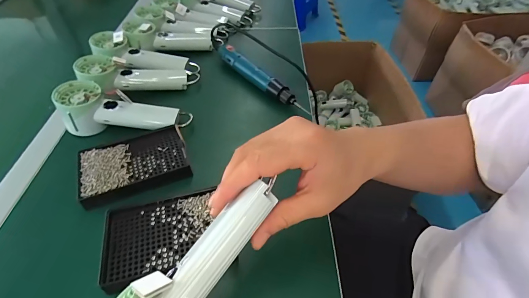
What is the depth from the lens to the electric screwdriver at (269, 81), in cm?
52.2
